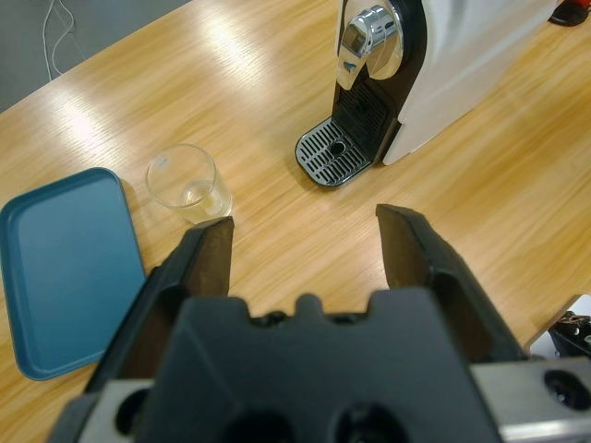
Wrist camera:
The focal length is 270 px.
[request] Determine the distance from the spot at pixel x=86, y=203 to the spot at pixel x=519, y=212. Use m. Round it. Answer in JSON.
[reply] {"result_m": 0.57}
[request] Find out if the spot at pixel x=114, y=149 is farther than 0.2 metres from the camera
Answer in JSON.
[reply] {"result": true}
[request] The spot at pixel x=31, y=195 is how far from the camera in m? Round it. Answer in JSON.
[reply] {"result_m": 0.36}
[request] Looking at this photo, what's the depth of the spot at pixel x=238, y=87 in m? Round it. Answer in JSON.
[reply] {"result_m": 0.40}
